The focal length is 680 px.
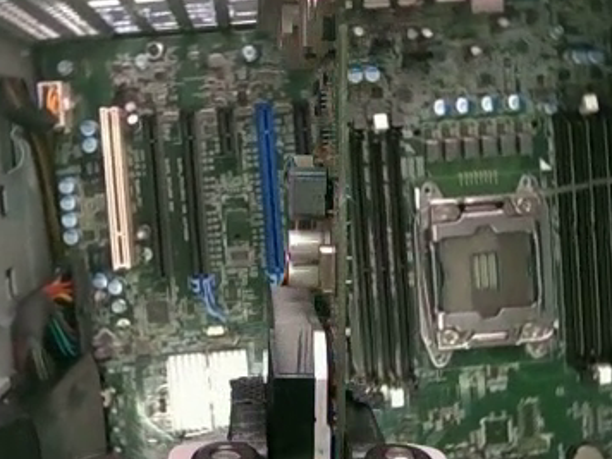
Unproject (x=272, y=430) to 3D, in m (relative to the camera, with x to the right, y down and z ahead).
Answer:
(-0.006, 0.037, 0.126)

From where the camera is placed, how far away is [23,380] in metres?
0.29

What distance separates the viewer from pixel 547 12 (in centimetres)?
37.3

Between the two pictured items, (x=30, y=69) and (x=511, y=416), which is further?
(x=511, y=416)

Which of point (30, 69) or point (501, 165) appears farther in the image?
point (501, 165)

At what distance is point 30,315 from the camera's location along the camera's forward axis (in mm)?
303

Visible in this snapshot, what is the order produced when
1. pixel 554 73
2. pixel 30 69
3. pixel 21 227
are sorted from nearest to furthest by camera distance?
pixel 21 227 < pixel 30 69 < pixel 554 73

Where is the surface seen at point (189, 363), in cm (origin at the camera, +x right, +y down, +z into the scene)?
(-6.4, 7.3, 37.1)

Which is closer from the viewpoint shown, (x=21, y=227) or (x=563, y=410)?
(x=21, y=227)

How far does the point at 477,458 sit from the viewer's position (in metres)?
0.39

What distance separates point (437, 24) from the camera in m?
0.37

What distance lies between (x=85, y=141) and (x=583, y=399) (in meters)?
0.31

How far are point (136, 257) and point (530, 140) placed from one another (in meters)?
0.22

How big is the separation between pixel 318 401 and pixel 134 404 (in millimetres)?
270

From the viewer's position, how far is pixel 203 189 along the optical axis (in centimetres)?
36.5

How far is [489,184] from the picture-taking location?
0.38 metres

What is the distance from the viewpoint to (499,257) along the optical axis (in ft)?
1.25

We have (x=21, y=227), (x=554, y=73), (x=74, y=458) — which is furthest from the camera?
(x=554, y=73)

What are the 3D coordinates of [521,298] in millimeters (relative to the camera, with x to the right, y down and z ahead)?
(119, 38, 384)

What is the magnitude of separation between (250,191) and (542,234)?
164mm

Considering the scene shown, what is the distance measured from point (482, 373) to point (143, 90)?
0.24m

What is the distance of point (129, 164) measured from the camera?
1.182 feet

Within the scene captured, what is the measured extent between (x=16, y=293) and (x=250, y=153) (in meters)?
0.14
